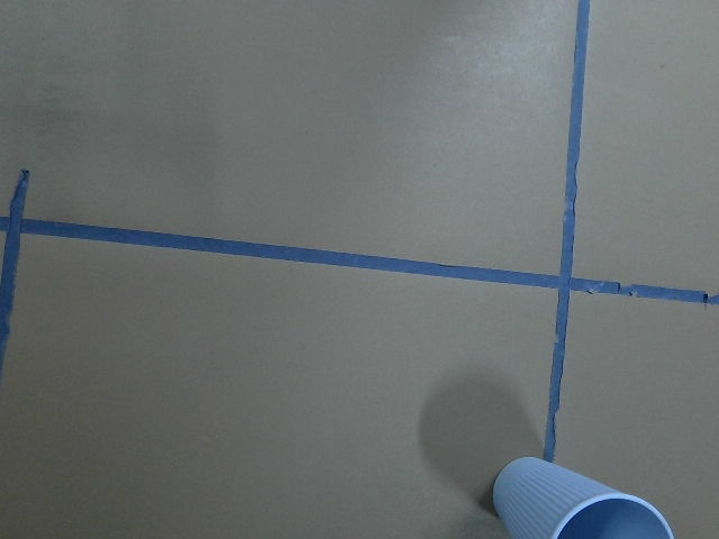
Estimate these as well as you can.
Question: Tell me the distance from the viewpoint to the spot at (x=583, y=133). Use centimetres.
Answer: about 41.6 centimeters

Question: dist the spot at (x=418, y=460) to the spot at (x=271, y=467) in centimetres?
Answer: about 10.8 centimeters

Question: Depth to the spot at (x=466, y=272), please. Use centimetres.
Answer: about 39.9 centimeters

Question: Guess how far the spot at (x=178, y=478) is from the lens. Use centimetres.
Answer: about 36.4 centimeters

